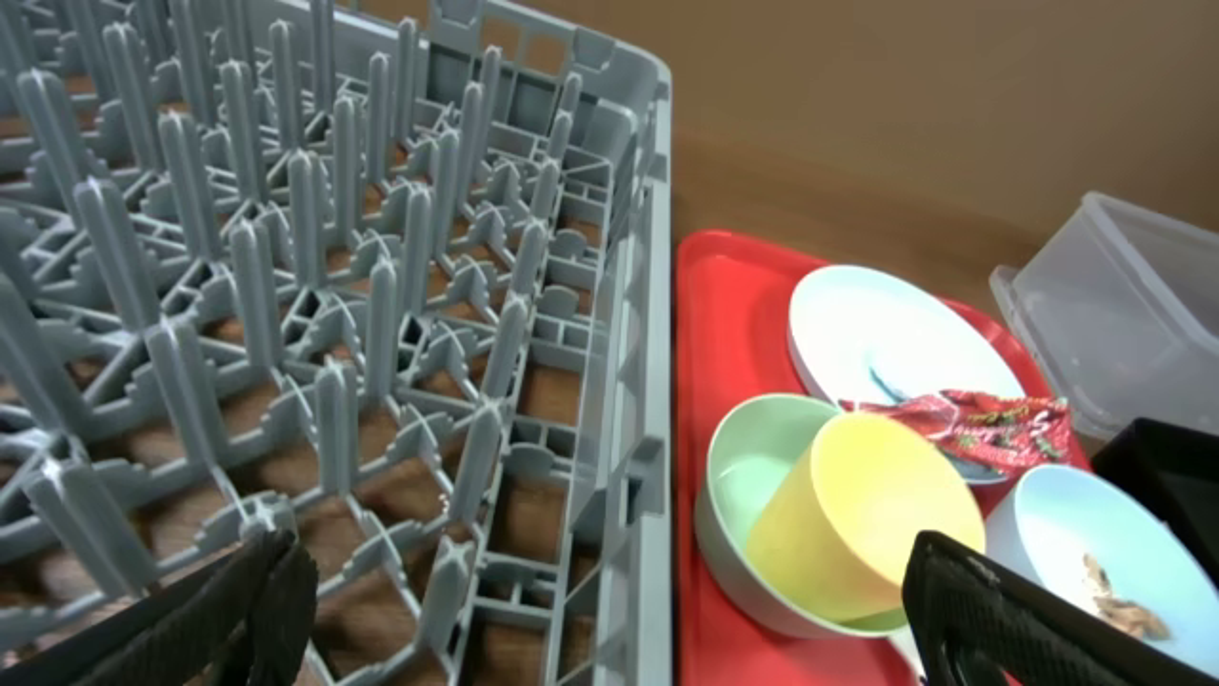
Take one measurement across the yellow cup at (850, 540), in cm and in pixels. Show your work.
Real size ~ 9.1 cm
Opposite edges: (790, 601), (940, 452)
Apparent size = sqrt((940 - 790)**2 + (601 - 452)**2) = 211 px
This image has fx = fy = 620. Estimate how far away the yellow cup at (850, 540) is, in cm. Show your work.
Distance from the camera = focal length * real size / apparent size = 620 * 9.1 / 211 = 26.7 cm
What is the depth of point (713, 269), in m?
0.455
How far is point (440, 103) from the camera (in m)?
0.450
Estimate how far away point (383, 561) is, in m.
0.236
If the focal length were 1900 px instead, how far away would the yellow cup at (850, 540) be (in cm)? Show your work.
Distance from the camera = focal length * real size / apparent size = 1900 * 9.1 / 211 = 81.9 cm
